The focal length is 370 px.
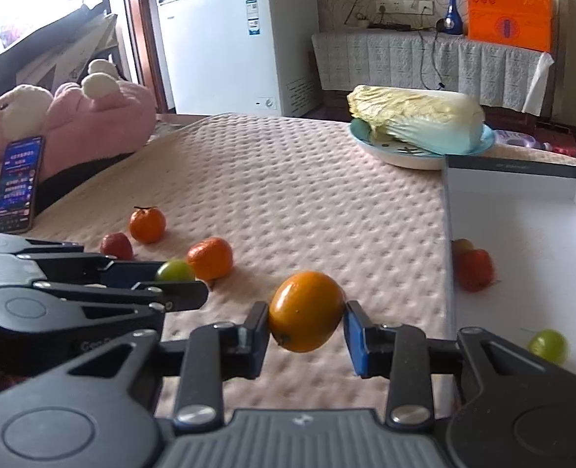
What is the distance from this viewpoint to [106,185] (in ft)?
1.659

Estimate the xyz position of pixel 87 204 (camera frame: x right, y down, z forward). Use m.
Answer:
(-0.284, -0.039, 0.461)

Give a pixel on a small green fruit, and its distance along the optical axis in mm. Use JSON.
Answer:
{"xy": [548, 346], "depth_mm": 173}

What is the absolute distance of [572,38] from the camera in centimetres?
128.8

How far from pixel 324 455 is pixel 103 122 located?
585 mm

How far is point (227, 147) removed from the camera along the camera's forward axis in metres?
0.561

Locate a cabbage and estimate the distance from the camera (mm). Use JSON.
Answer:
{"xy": [417, 118], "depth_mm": 429}

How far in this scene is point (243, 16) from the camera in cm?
164.9

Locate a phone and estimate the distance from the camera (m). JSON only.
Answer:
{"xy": [17, 183], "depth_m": 0.442}

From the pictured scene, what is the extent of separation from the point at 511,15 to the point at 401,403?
1.774 meters

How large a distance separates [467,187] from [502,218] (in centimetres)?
6.3

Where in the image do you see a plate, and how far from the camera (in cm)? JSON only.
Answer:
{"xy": [398, 156], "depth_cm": 41.9}

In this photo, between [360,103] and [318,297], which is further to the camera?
[360,103]

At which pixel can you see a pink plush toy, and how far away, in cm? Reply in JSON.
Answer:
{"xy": [68, 134], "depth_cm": 48.5}

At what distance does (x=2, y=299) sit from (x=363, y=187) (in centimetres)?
37.0

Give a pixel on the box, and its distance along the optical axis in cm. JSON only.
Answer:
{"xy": [561, 246], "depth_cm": 27.4}

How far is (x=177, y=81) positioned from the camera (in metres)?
2.122

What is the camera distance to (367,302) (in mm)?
268

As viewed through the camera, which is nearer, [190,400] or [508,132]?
[190,400]

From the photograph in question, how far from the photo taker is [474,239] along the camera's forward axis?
0.998 ft

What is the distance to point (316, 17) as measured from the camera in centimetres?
195.4

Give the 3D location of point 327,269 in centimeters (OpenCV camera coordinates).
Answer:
(3.3, 2.9, 30.4)

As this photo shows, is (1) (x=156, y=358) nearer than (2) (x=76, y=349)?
Yes
